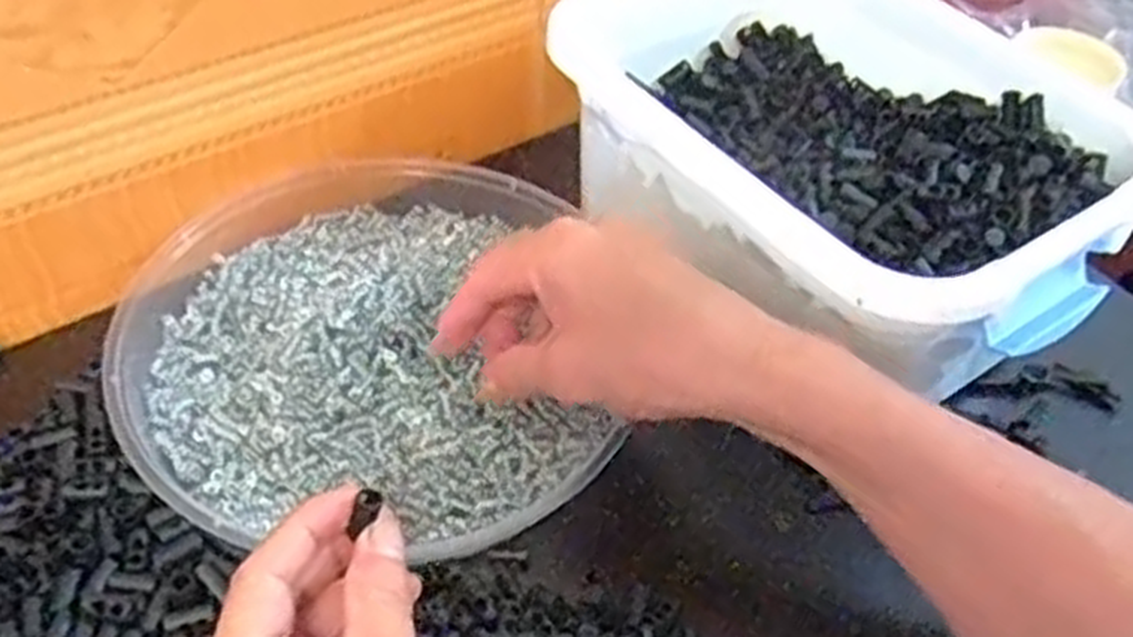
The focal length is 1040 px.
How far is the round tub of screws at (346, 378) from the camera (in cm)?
47.2
